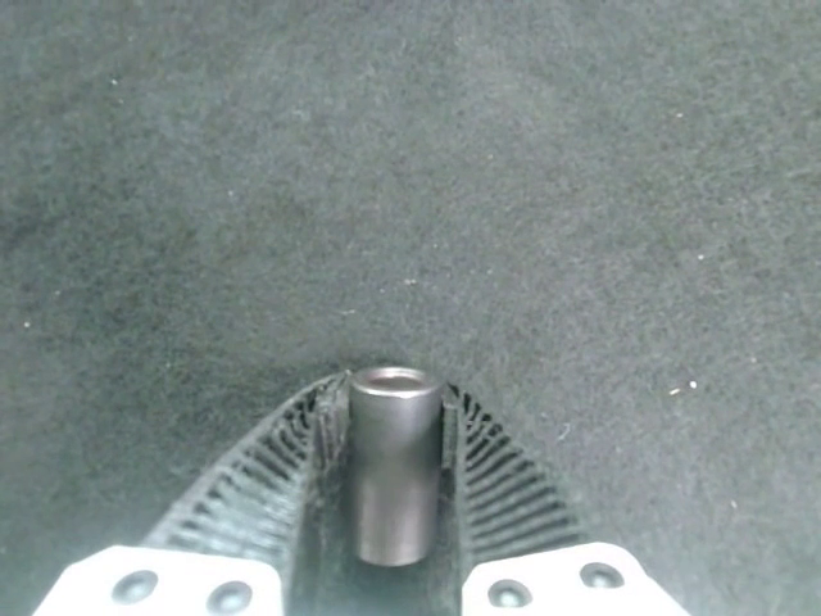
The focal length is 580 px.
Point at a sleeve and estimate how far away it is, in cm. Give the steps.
Pixel: (393, 475)
Opposite edges: (397, 367), (397, 565)
Span in the image = 565 - 367 = 198 px
Actual span ~ 3.7 cm
Distance = focal length * actual span / span in the image = 580 * 3.7 / 198 = 10.8 cm
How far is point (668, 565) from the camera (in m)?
0.122
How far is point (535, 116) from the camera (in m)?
0.137
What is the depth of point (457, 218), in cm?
13.5
